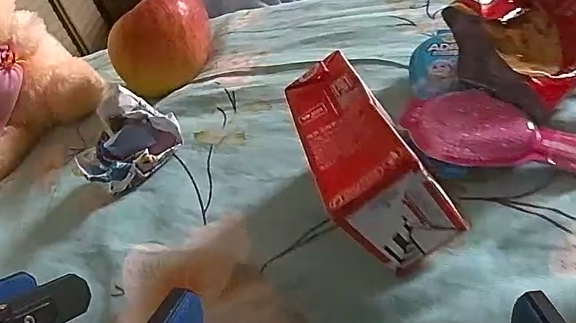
### If the pink hairbrush tows the teddy bear behind it, which way is the pair heading in the image, left or right?
(A) left (B) right
(B) right

### Sweeping your eyes left to right across the picture, which one do you see second, the teddy bear or the pink hairbrush?
(A) the teddy bear (B) the pink hairbrush
(B) the pink hairbrush

